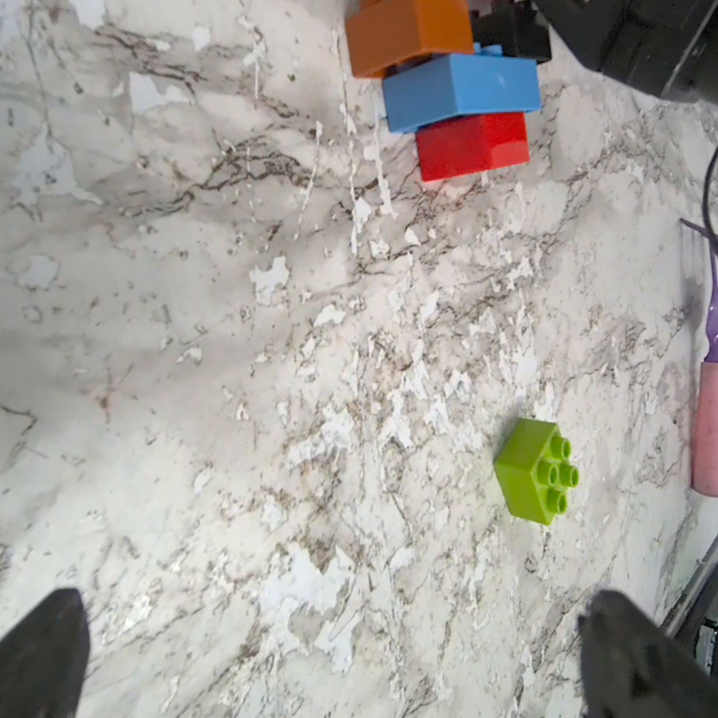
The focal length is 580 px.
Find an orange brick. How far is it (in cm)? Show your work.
Location: (407, 26)
Endpoints: (348, 38), (467, 6)
Apparent span = √((467 − 348)² + (38 − 6)²) = 123 px
True span ≈ 4.2 cm
Depth = focal length × true span / apparent span = 580 × 4.2 / 123 = 19.8 cm
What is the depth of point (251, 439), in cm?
17.6
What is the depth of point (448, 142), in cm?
22.3
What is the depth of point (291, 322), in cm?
18.8
